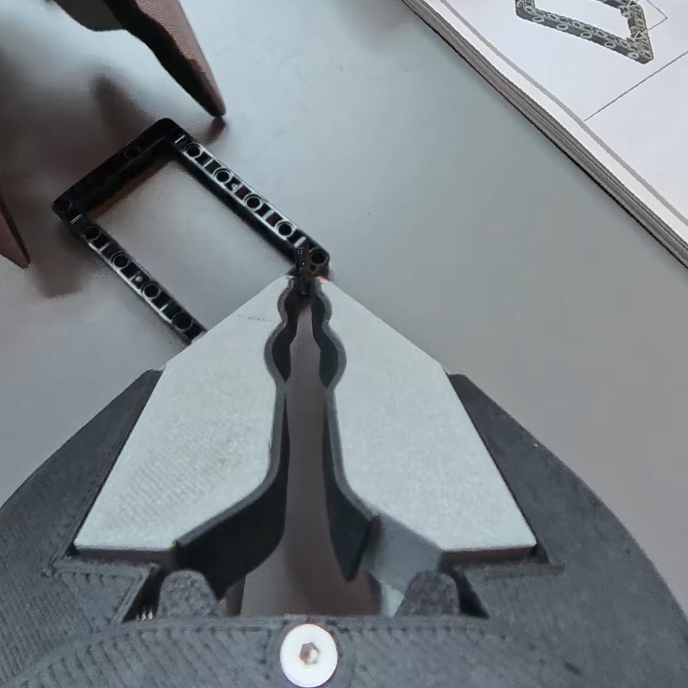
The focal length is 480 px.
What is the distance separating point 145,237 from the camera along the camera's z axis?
16.9 cm

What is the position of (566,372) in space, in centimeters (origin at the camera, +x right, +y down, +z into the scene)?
(7.3, 0.9, 16.8)

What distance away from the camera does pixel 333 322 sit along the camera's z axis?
112 millimetres

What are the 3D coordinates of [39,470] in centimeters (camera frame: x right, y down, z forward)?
(-4.8, 2.0, 7.1)

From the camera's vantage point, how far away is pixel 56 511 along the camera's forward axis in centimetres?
6.6

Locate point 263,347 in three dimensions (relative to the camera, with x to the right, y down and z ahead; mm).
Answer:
(-18, 1, 102)

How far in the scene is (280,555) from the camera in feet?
0.472

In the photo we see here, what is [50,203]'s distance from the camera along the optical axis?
17.0 centimetres

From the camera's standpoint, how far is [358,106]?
0.194 m

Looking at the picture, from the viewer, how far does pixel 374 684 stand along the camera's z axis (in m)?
0.049

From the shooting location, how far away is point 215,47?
0.197 metres

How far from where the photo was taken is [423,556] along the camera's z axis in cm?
6.6
